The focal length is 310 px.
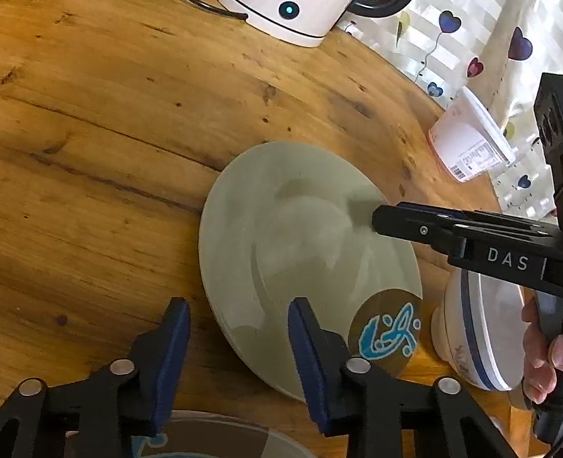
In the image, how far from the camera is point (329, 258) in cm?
17.6

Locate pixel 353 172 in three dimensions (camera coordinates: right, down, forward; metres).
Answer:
(0.049, -0.037, 0.204)

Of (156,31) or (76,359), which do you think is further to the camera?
(156,31)

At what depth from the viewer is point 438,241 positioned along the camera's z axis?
0.505 ft

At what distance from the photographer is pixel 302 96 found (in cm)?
25.2

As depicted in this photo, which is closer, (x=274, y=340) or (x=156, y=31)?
(x=274, y=340)

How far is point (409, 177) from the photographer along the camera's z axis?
29.3cm

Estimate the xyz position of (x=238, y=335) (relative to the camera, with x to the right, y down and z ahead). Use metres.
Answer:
(-0.016, 0.042, 0.119)

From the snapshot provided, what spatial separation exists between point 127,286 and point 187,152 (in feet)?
0.267

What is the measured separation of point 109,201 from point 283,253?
0.089 metres

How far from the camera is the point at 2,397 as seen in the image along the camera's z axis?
7.0 centimetres

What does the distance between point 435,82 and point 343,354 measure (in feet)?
2.110

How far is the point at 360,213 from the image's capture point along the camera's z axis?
199 mm

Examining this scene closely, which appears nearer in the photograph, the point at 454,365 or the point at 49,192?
the point at 49,192

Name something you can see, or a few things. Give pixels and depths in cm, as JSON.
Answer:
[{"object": "round grey-green plate", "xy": [305, 242], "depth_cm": 17.0}, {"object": "white bowl", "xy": [478, 334], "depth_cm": 15.3}]

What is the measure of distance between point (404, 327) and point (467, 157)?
273 mm

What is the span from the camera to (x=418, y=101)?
1.487 feet

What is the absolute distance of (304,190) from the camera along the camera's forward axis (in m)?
0.180
